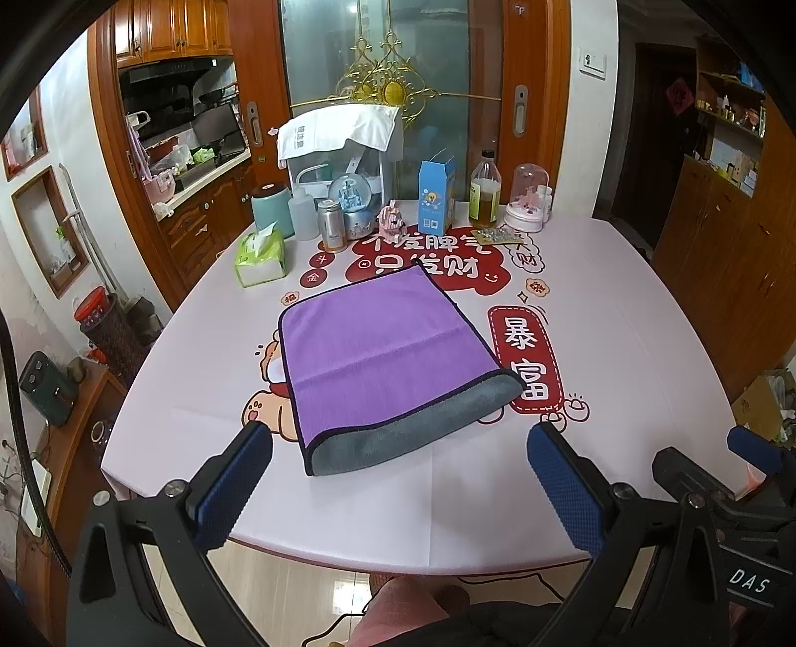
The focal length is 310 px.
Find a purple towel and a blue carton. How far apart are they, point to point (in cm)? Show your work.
Purple towel: at (388, 369), depth ≈ 42.8 cm
Blue carton: at (435, 178), depth ≈ 58.8 cm
Gap in the image plane ≈ 39.6 cm
Depth gap = 58.8 - 42.8 = 16.0 cm
Straight-line distance = √(gap in the image plane² + depth gap²) = √(39.6² + 16.0²) = 42.7 cm
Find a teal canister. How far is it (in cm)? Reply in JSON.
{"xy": [269, 200], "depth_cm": 63.6}
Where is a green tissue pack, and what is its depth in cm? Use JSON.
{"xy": [261, 250], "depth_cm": 56.4}
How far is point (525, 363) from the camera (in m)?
0.431
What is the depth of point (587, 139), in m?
0.633
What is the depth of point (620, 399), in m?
0.369
